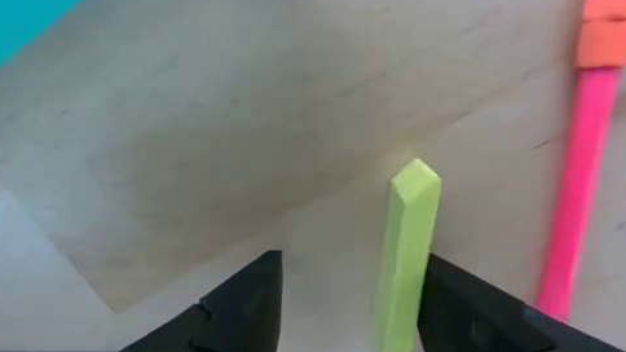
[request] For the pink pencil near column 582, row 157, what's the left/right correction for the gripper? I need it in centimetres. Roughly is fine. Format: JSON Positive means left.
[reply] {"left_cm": -6}
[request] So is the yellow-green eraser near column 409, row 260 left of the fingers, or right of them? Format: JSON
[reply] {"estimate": "right"}
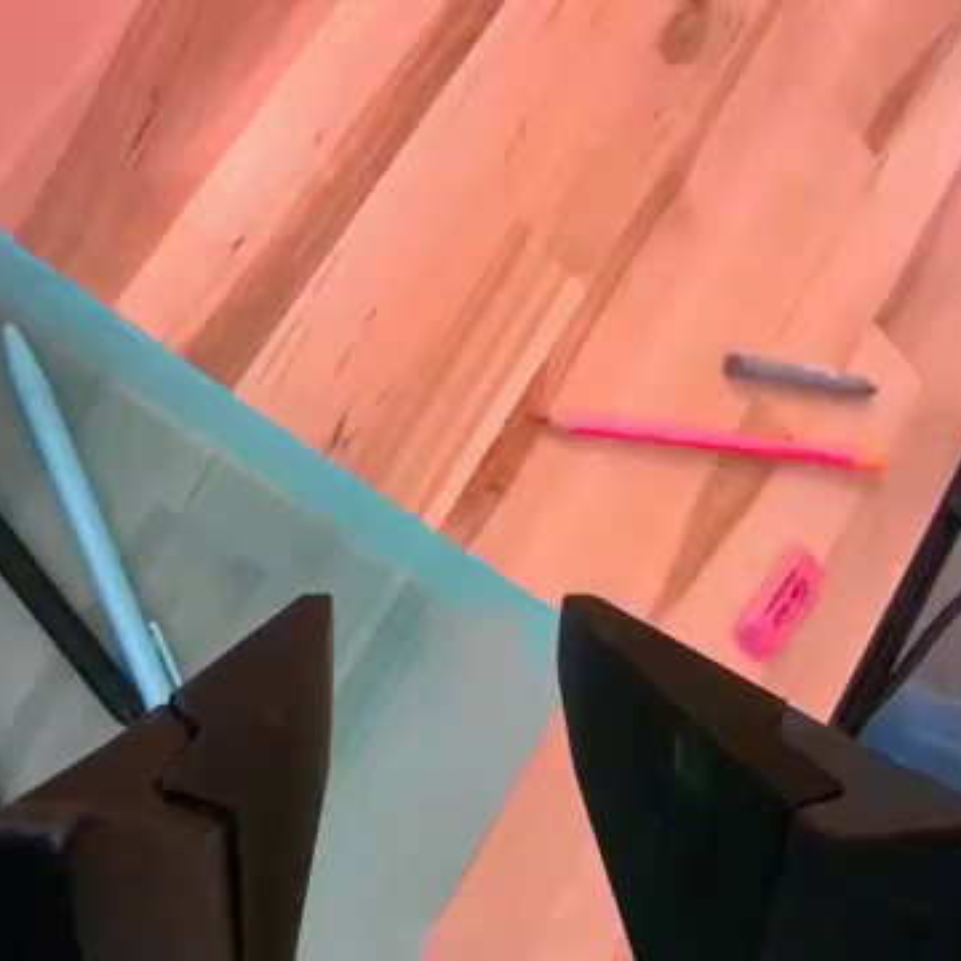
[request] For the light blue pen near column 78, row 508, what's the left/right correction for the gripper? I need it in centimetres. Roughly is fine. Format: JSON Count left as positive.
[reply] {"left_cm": 10}
